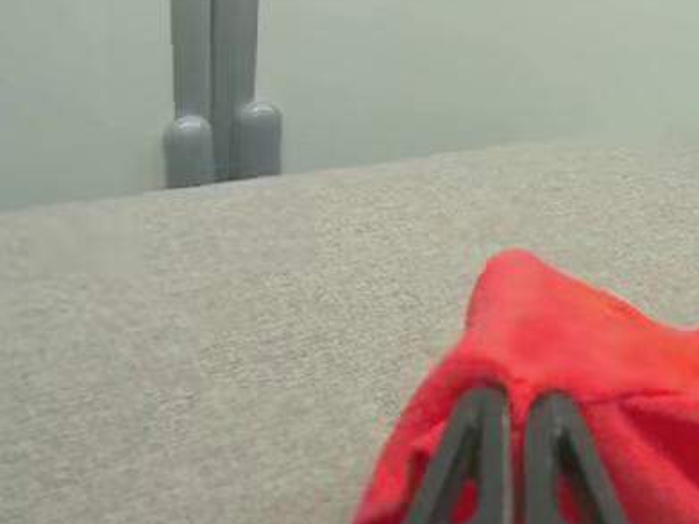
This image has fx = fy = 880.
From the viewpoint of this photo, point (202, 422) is 29 centimeters away.
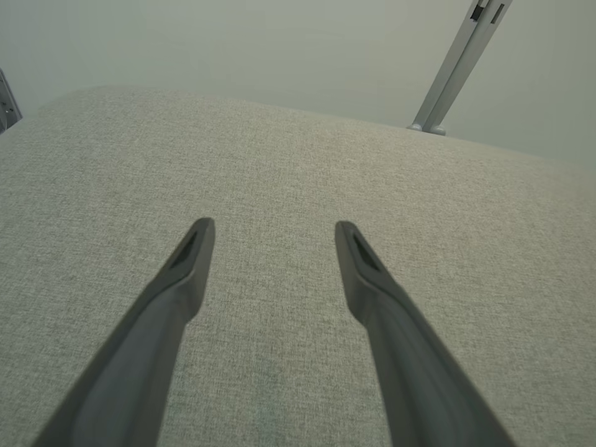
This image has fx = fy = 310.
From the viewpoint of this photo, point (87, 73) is 58 centimeters away.
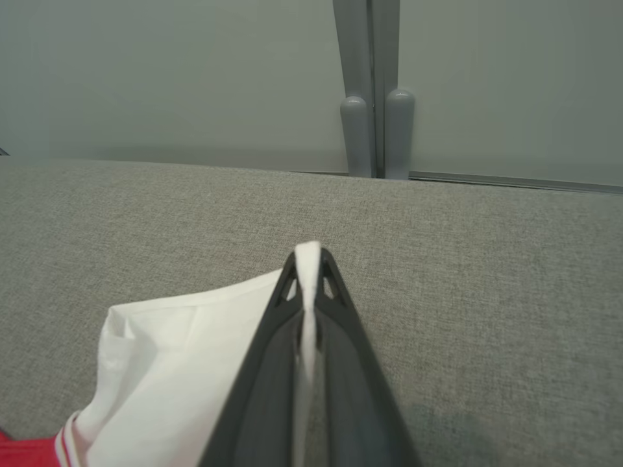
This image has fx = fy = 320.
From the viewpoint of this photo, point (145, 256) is 19 centimeters away.
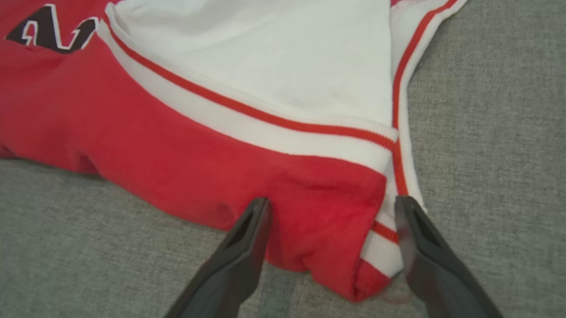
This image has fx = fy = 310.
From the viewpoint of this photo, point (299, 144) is 12 centimeters away.
